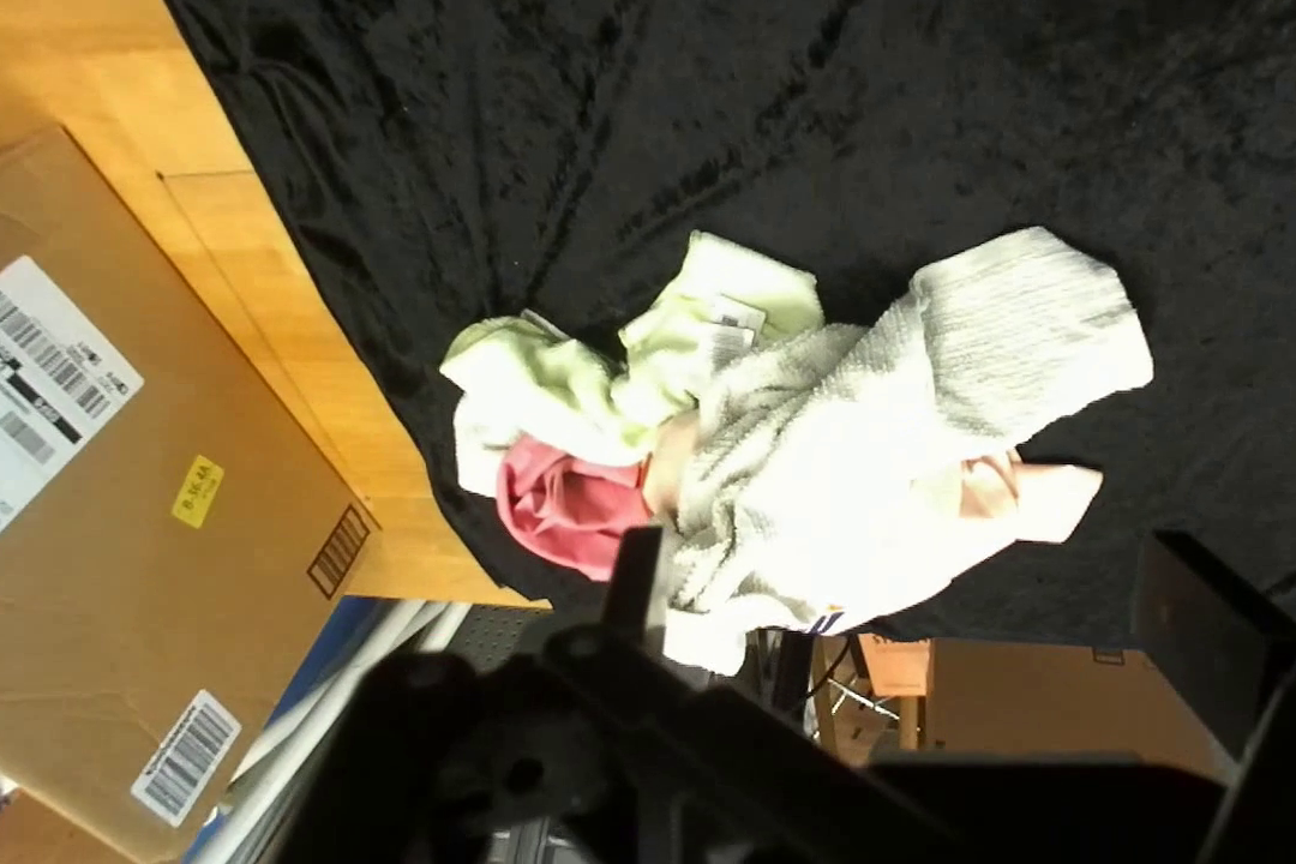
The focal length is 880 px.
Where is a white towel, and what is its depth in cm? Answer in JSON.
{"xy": [831, 432], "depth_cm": 46.0}
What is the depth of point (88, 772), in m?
0.522
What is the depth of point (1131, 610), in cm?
70.2
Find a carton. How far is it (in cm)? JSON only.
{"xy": [147, 481], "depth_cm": 57.8}
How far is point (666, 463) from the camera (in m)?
0.534
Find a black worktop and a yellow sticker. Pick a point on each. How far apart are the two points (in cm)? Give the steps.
Black worktop: at (1287, 298), depth: about 49.7 cm
Yellow sticker: at (199, 492), depth: about 61.5 cm
Difference across the image: about 69.6 cm
Depth difference = 61.5 - 49.7 = 11.8 cm
Straight-line distance = sqrt(difference across the image^2 + depth difference^2) = sqrt(69.6^2 + 11.8^2) = 70.6 cm
